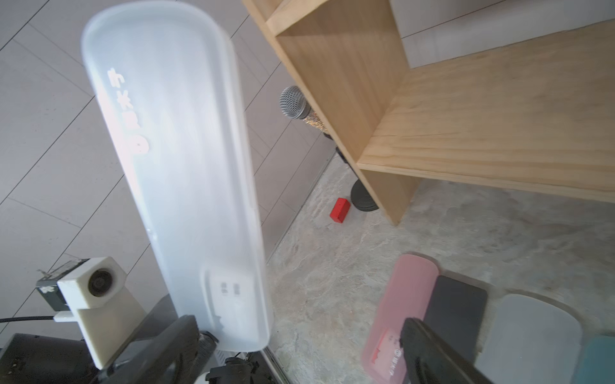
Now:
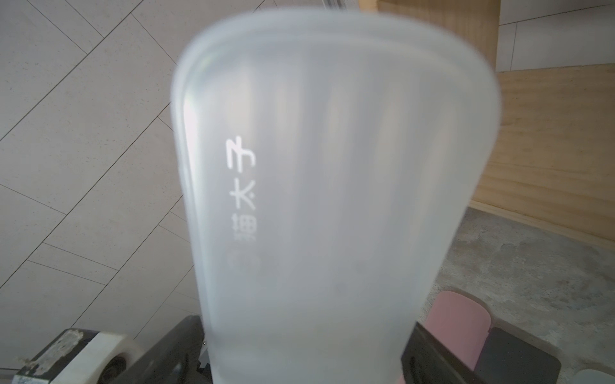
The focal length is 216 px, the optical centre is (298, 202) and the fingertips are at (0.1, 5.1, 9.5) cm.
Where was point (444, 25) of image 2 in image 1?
[342, 42]
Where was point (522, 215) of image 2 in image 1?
[434, 172]
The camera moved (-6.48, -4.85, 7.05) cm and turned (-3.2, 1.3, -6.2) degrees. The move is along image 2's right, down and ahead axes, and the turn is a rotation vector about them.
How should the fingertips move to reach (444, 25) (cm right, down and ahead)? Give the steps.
In image 1: (342, 42)
Lens distortion: small
With the camera's turn undone = (342, 42) rotated by (3.2, -1.3, 6.2) degrees = (357, 29)
Parallax in x = 357 - 444 = -87 px
Pixels from centre = 357 - 298 = 59 px
Depth = (focal length * move right - pixels from centre * move ahead) / parallax = (216 * (-6.48) - 59 * 7.05) / (-87) = (-1399.68 - 415.95) / (-87) = -1815.63 / (-87) = 20.9 cm
Right of the camera ≈ 14.2 cm
Down from the camera ≈ -16.0 cm
Offset = (right, down, depth) - fingertips = (14.2, -16.0, 20.9) - (0.1, 5.1, 9.5) = (14.1, -21.1, 11.4) cm
If I closed now, would that point be between the fingertips? no
